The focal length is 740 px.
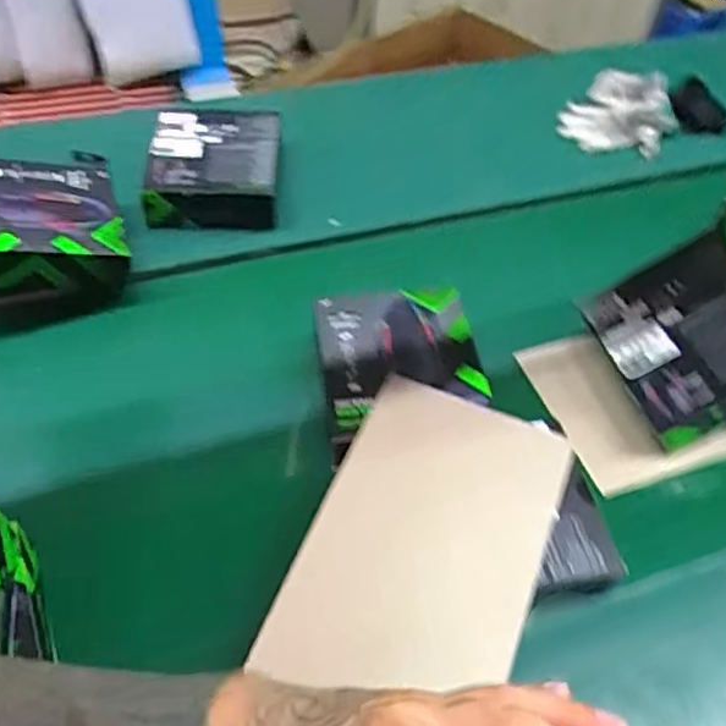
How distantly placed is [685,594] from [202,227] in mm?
686

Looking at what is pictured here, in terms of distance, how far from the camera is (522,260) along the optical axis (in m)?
1.084

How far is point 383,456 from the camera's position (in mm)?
691

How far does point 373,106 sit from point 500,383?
0.602 meters

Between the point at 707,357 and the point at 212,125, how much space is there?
2.352 ft

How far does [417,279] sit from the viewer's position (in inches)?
40.20

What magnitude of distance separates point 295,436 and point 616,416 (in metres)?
0.405

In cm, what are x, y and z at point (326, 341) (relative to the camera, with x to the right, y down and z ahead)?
(-3.8, -2.2, 77.5)

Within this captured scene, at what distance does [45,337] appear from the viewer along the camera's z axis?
2.725 feet

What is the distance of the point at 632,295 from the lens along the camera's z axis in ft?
2.772

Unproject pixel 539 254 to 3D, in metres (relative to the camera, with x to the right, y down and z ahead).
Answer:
(0.259, -0.159, 1.089)

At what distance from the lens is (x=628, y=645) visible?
0.641 meters

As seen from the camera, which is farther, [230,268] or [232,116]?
[232,116]

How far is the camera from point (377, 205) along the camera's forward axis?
1.283 metres

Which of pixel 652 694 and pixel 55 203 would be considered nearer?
pixel 652 694

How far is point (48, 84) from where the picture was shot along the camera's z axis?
1329 mm

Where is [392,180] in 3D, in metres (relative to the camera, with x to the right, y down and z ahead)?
(0.052, -0.319, 1.297)

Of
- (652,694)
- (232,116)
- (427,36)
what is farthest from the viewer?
(427,36)

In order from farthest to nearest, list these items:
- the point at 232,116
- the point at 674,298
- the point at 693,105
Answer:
the point at 693,105 → the point at 232,116 → the point at 674,298

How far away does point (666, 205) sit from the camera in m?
1.162

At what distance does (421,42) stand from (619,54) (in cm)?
85.1

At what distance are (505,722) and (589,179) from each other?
40.30 inches

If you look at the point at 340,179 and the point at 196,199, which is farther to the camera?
the point at 340,179
